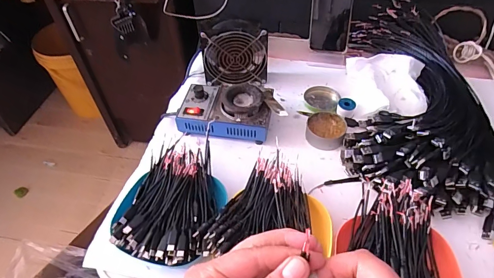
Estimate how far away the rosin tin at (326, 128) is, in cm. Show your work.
Endpoints: (305, 130), (346, 130)
Actual size ≈ 6.8 cm
Size in pixels = 346 - 305 = 41 px
Focal length ≈ 350 px
Distance from the camera = focal length × actual size / size in pixels = 350 × 6.8 / 41 = 58.0 cm
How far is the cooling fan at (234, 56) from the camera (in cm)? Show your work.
Endpoints: (201, 48), (267, 48)
Actual size ≈ 12.3 cm
Size in pixels = 267 - 201 = 66 px
Distance from the camera = focal length × actual size / size in pixels = 350 × 12.3 / 66 = 65.2 cm
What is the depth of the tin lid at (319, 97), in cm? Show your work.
Endpoints: (303, 97), (340, 97)
Actual size ≈ 6.9 cm
Size in pixels = 340 - 303 = 37 px
Distance from the camera = focal length × actual size / size in pixels = 350 × 6.9 / 37 = 65.3 cm
